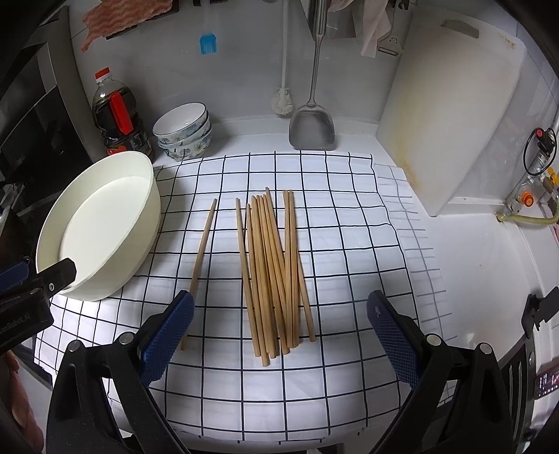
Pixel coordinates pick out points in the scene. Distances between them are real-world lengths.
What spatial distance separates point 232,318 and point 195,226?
6.12 inches

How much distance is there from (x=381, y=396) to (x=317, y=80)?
0.555m

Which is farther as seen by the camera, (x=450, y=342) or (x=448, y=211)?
(x=448, y=211)

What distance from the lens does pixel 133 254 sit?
23.5cm

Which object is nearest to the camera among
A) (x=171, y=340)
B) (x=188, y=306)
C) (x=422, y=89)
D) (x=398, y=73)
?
(x=171, y=340)

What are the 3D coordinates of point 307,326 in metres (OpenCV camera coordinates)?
(0.032, 0.105, 0.241)

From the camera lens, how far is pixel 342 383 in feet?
0.650

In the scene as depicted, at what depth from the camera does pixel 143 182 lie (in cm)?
33.6

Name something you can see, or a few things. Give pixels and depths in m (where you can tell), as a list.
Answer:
- white brush [283, 101]: 0.389 m
- metal spatula [313, 129]: 0.373 m
- black grid [332, 227]: 0.316 m
- white cutting board [447, 115]

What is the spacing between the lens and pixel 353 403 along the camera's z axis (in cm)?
18.3

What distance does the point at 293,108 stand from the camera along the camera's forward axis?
0.414m

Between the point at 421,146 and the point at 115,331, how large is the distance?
1.974 ft

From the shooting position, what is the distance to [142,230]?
24.2cm

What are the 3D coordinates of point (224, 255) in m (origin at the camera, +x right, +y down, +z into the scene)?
(-0.077, 0.023, 0.290)

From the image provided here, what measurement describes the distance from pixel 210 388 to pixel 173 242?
21.3cm

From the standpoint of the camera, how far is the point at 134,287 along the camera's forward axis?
0.254 meters

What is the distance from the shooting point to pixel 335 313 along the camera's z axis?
0.250 meters
